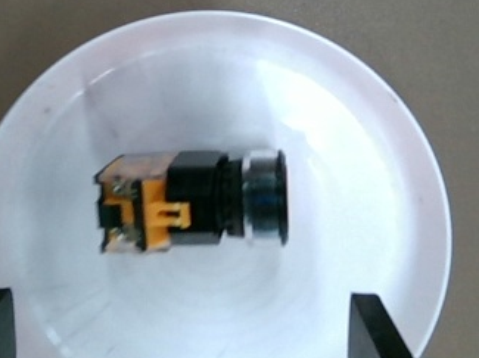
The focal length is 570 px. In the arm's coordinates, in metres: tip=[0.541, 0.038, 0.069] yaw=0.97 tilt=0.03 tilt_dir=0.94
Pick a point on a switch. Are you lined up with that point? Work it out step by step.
Switch: at (193, 201)
Where the gripper would land: (190, 255)
Offset right in the picture ≈ 0.001 m
Offset up in the picture ≈ 0.021 m
Picture right, in the arm's axes = (cos(yaw), sin(yaw)) = (cos(0.97), sin(0.97)) = (0.565, 0.825)
Picture up, in the arm's axes = (-sin(yaw), cos(yaw)) = (-0.825, 0.565)
Move = offset right * picture right + offset up * picture up = 0.001 * (0.565, 0.825) + 0.021 * (-0.825, 0.565) = (-0.017, 0.013) m
New position = tip + move = (0.541, 0.038) + (-0.017, 0.013) = (0.524, 0.051) m
Length of the move = sqrt((-0.017)^2 + 0.013^2) = 0.021 m
Lined up (within 0.02 m)? 0.021 >= 0.02, so no
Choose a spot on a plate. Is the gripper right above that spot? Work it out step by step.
Plate: at (369, 127)
Where the gripper would land: (190, 255)
Offset right in the picture ≈ 0.069 m
Offset up in the picture ≈ 0.041 m
Picture right, in the arm's axes = (cos(yaw), sin(yaw)) = (cos(0.97), sin(0.97)) = (0.565, 0.825)
Picture up, in the arm's axes = (-sin(yaw), cos(yaw)) = (-0.825, 0.565)
Move = offset right * picture right + offset up * picture up = 0.069 * (0.565, 0.825) + 0.041 * (-0.825, 0.565) = (0.005, 0.080) m
New position = tip + move = (0.541, 0.038) + (0.005, 0.080) = (0.546, 0.118) m
Length of the move = sqrt(0.005^2 + 0.080^2) = 0.080 m
Lined up (within 0.02 m)? 0.080 >= 0.02, so no
